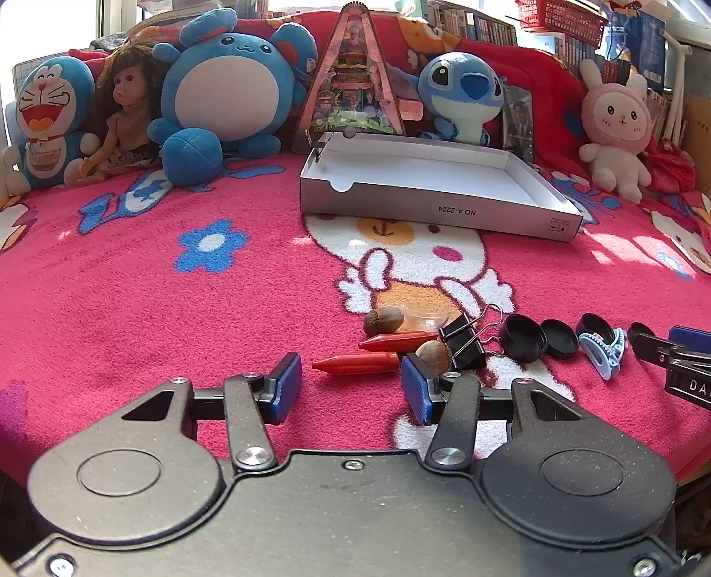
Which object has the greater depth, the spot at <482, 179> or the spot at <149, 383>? the spot at <482, 179>
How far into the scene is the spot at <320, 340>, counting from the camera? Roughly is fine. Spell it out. one hundred ninety-one millimetres
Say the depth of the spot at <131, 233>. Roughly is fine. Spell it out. two hundred seventy millimetres
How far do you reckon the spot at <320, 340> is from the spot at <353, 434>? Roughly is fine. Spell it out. sixty-three millimetres
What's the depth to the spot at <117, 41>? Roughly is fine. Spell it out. four hundred seventeen millimetres
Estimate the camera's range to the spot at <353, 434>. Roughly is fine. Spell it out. one hundred forty-four millimetres
